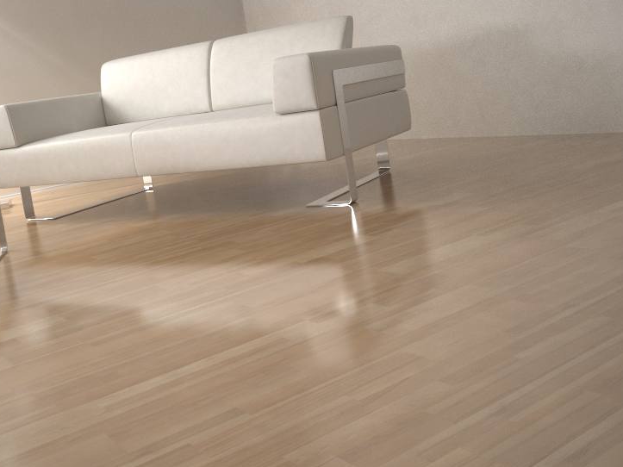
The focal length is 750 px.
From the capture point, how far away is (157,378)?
1392 millimetres

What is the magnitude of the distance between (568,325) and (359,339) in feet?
1.21

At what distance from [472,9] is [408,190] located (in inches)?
67.6

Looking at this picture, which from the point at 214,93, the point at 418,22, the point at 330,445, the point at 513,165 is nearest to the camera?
the point at 330,445

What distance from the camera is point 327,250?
2.18 m

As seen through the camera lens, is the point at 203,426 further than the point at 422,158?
No

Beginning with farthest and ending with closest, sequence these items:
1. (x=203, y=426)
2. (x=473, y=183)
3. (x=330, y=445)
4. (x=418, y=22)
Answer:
(x=418, y=22), (x=473, y=183), (x=203, y=426), (x=330, y=445)

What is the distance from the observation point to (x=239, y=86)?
3.47m

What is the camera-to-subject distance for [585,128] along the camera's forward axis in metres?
3.84

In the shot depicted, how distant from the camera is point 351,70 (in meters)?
2.87

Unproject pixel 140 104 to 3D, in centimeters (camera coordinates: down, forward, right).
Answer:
(-65, 375, -87)

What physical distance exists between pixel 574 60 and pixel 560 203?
172 centimetres

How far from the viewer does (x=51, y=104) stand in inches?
141

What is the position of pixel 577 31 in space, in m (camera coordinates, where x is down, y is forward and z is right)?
(-1.00, 3.72, 1.31)

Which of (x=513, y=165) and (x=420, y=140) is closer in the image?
(x=513, y=165)

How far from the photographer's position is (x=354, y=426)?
112 centimetres

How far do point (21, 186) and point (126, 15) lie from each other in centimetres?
233

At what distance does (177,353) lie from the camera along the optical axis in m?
1.51

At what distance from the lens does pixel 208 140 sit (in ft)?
9.44

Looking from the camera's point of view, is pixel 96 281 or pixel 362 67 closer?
pixel 96 281

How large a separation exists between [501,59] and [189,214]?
2.02 meters

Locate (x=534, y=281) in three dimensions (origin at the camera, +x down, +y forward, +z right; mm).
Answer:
(97, 1647, 469)

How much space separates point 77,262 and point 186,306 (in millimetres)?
839
